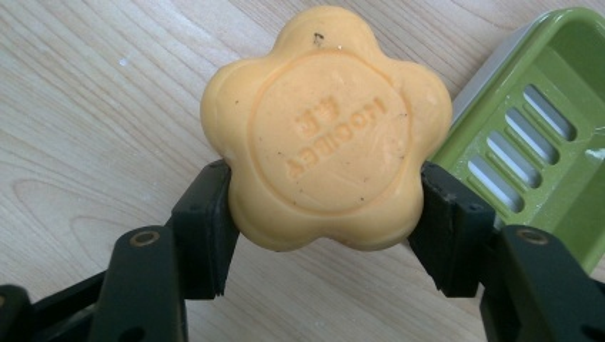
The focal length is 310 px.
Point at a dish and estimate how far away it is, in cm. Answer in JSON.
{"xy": [535, 143], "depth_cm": 17.2}
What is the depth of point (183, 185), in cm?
15.2
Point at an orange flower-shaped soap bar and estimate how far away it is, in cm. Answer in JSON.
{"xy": [324, 131], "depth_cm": 7.2}
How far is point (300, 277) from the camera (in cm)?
16.0
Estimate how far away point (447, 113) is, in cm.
7.8
